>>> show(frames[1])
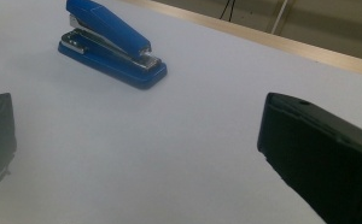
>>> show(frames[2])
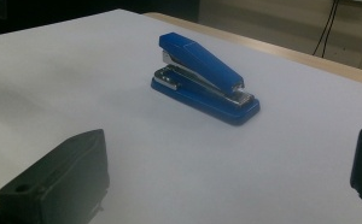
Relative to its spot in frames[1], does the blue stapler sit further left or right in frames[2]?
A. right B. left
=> A. right
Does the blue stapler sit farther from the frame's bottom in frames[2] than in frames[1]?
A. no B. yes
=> A. no
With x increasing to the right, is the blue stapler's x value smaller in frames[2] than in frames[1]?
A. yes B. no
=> B. no
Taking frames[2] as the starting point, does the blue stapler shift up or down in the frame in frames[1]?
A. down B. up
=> B. up
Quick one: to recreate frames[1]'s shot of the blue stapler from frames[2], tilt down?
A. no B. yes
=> B. yes
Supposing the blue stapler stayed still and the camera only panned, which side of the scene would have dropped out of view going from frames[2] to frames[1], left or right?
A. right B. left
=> B. left
